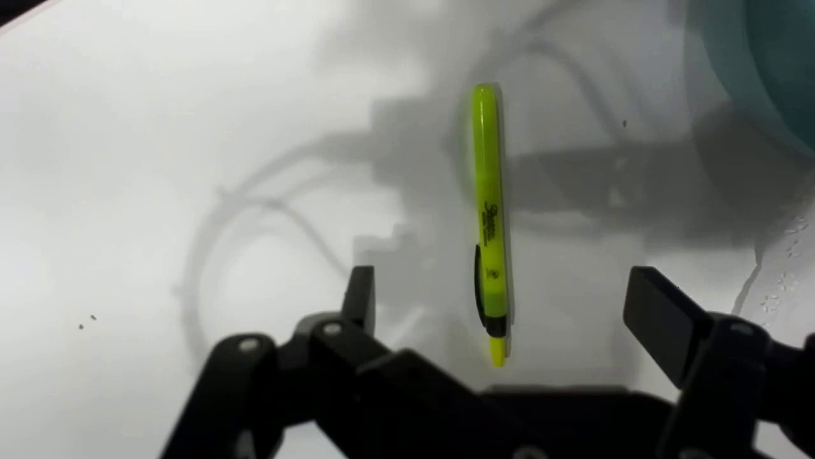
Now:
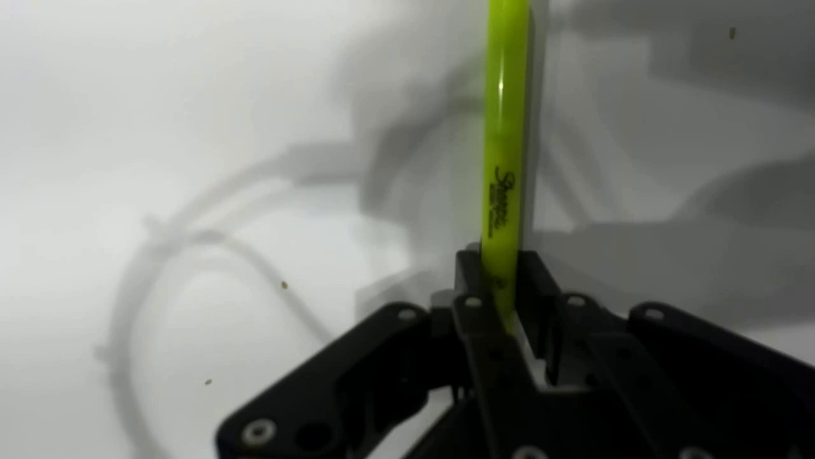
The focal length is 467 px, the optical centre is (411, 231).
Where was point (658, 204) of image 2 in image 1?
[586, 228]
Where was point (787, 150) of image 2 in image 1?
[663, 191]
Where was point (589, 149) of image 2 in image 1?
[540, 196]
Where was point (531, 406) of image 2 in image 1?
on the gripper
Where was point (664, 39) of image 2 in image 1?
[581, 129]
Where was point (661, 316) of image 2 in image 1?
on the gripper
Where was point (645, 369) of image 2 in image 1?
on the gripper
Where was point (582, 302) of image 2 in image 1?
on the gripper
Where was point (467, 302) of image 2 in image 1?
on the gripper
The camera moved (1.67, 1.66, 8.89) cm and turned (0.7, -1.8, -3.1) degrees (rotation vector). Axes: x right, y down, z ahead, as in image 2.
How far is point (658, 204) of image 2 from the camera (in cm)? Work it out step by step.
Same point in image 1: (586, 228)
Lens distortion: small
Without the rotation = (586, 228) rotated by (-0.7, 1.8, 3.1) degrees = (603, 244)
Shift in x = 603 - 658 = -55 px
Pixels from centre = 603 - 411 = 192 px
Depth = (focal length × move right - pixels from centre × move ahead) / shift = (467 × 1.67 - 192 × 8.89) / (-55) = (779.89 - 1706.88) / (-55) = -926.99 / (-55) = 16.9 cm
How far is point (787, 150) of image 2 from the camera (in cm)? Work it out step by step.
Same point in image 1: (663, 191)
Lens distortion: small
Without the rotation = (663, 191) rotated by (-0.7, 1.8, 3.1) degrees = (684, 210)
Shift in x = 684 - 787 = -103 px
Pixels from centre = 684 - 411 = 273 px
Depth = (focal length × move right - pixels from centre × move ahead) / shift = (467 × 1.67 - 273 × 8.89) / (-103) = (779.89 - 2426.97) / (-103) = -1647.08 / (-103) = 16.0 cm
